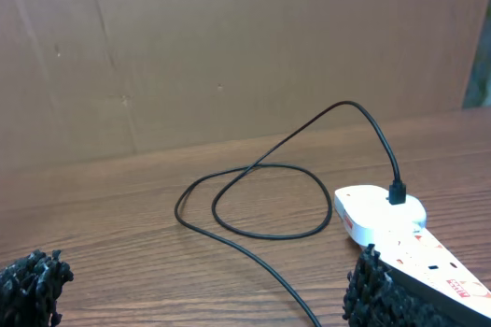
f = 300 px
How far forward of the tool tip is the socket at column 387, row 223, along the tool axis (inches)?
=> 6.3
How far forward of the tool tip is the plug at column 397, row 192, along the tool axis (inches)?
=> 6.9
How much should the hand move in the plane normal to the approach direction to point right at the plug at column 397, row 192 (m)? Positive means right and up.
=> [+0.179, -0.078]
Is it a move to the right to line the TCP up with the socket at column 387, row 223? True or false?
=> True
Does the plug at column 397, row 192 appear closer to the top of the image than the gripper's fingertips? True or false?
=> True
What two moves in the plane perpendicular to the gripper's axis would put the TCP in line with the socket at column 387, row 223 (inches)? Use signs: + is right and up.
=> [+6.6, -4.0]
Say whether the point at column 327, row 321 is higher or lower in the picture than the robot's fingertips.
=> Lower
